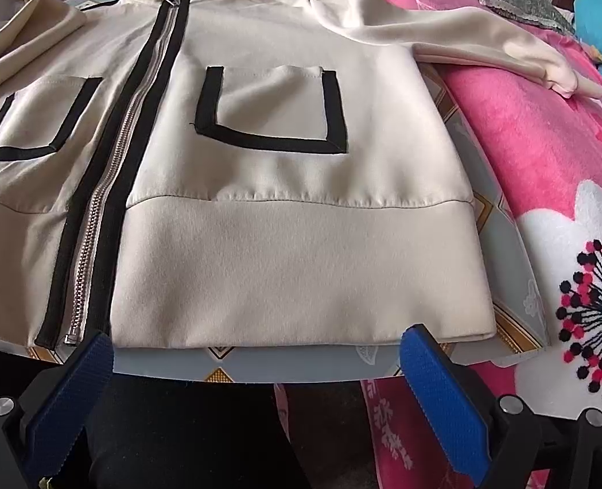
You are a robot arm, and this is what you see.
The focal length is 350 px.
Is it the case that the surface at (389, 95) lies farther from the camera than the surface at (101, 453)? Yes
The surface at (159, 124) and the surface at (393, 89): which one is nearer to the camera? surface at (159, 124)
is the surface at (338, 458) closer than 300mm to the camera No
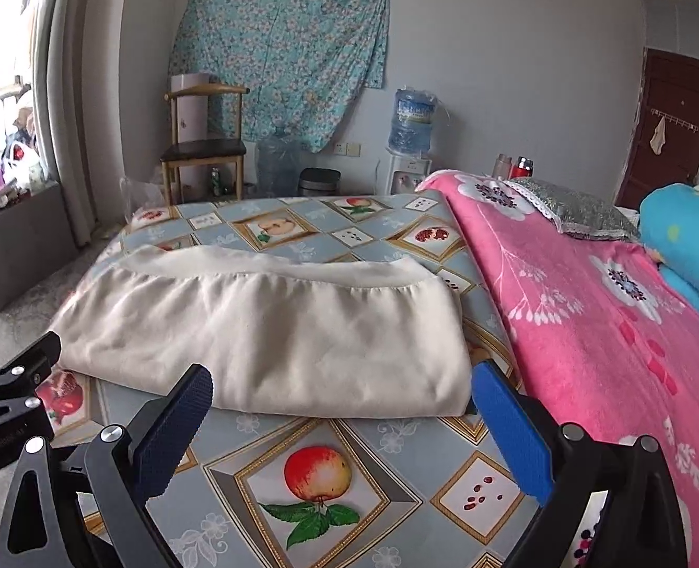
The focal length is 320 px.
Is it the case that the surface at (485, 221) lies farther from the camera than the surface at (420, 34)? No
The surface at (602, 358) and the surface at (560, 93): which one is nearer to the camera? surface at (602, 358)
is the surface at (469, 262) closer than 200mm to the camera No
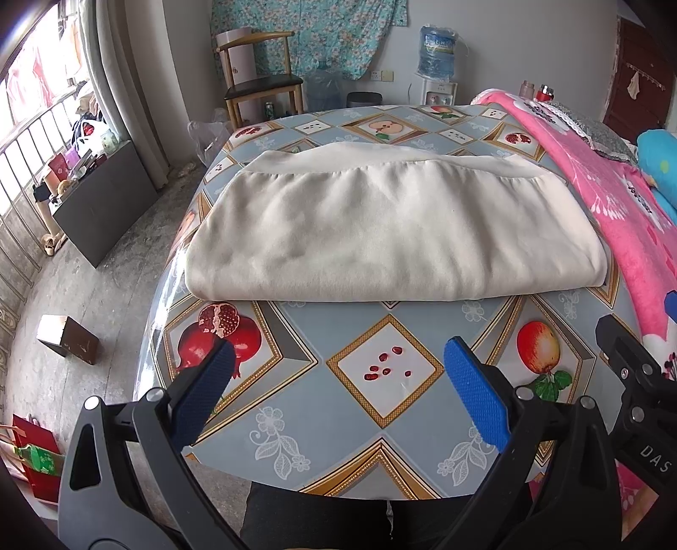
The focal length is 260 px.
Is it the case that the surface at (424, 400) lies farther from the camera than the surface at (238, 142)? No
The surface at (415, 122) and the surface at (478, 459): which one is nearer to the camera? surface at (478, 459)
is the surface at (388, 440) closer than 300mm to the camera Yes
